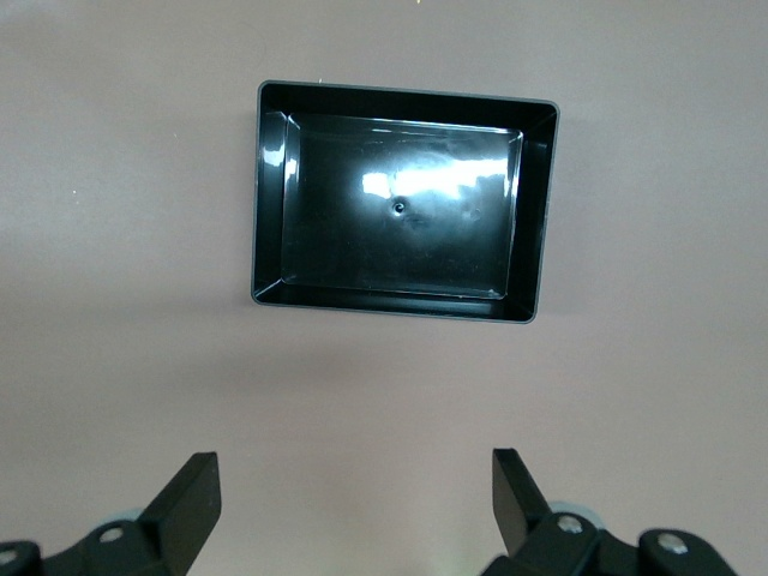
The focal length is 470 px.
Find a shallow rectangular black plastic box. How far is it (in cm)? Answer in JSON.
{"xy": [401, 201], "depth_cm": 59.9}
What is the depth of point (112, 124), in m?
0.59
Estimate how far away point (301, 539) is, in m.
0.67
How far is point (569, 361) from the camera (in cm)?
62.4
